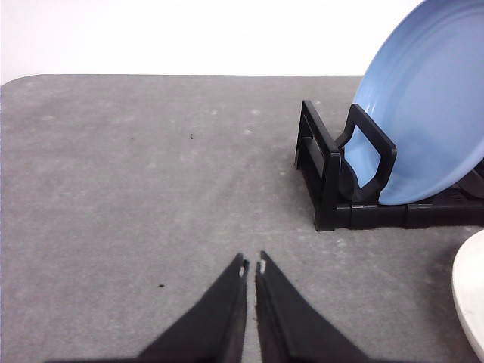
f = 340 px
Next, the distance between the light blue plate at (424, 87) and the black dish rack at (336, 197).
~0.143 meters
